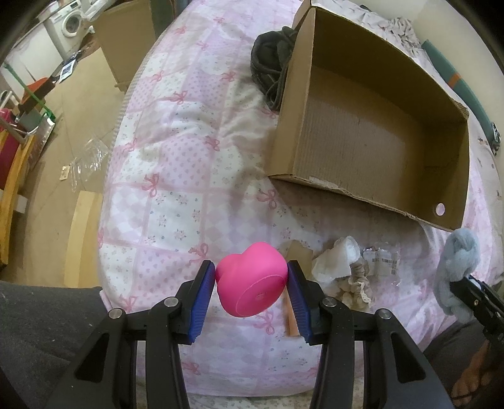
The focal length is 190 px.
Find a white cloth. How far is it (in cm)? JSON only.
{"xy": [337, 258], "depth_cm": 15.1}
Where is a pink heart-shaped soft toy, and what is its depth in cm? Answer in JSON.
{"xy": [252, 283], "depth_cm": 9.4}
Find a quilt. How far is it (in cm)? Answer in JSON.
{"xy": [176, 176], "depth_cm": 18.5}
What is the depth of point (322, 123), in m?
0.21
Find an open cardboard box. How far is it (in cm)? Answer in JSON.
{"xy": [372, 135], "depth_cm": 21.7}
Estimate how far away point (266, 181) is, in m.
0.20
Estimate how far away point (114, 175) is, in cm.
19.9
